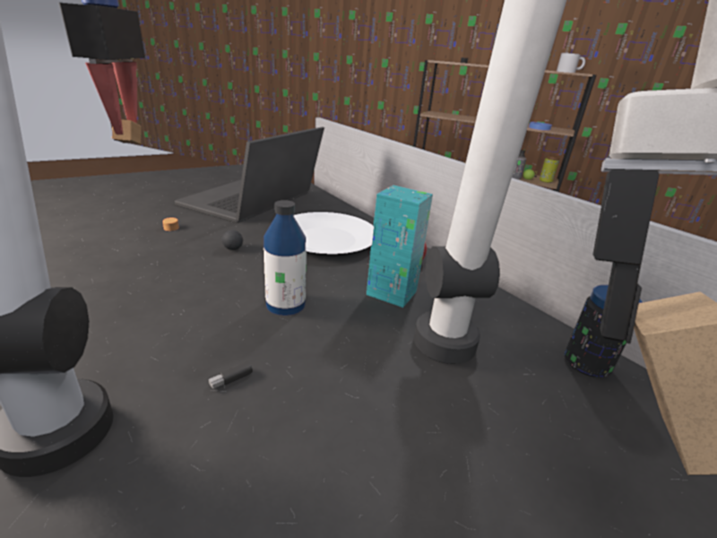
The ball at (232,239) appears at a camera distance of 82.2 centimetres.
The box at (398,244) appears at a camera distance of 65.8 centimetres.
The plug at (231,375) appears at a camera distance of 51.0 centimetres.
